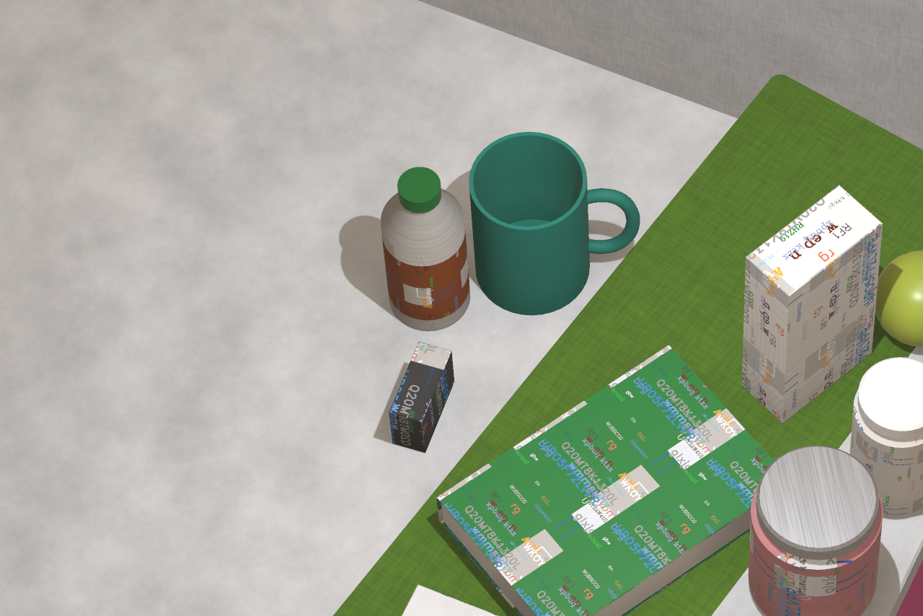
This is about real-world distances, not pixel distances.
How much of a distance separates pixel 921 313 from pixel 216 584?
1.726ft

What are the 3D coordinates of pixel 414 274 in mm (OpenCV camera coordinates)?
(-33, -24, 2746)

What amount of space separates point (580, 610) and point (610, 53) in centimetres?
82.2

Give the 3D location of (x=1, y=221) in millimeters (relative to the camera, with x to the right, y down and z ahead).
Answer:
(-338, -64, 2877)

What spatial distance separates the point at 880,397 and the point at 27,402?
0.614 metres

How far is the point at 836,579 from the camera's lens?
2598 millimetres

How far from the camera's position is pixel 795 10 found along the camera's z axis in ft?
10.415

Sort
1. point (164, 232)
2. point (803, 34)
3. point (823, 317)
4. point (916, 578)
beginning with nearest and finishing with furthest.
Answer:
1. point (823, 317)
2. point (164, 232)
3. point (803, 34)
4. point (916, 578)

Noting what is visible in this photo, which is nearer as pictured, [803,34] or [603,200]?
[603,200]

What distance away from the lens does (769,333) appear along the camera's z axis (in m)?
2.678

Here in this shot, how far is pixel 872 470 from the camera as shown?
2664mm

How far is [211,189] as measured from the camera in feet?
9.460

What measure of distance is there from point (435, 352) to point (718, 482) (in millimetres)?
221

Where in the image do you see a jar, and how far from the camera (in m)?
(815, 534), 2.574 m

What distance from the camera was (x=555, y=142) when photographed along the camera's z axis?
2.758 metres

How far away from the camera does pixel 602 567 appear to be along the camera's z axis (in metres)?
2.663

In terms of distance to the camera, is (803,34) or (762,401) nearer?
(762,401)

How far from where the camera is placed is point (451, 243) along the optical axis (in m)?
2.728

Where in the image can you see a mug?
[536,222]
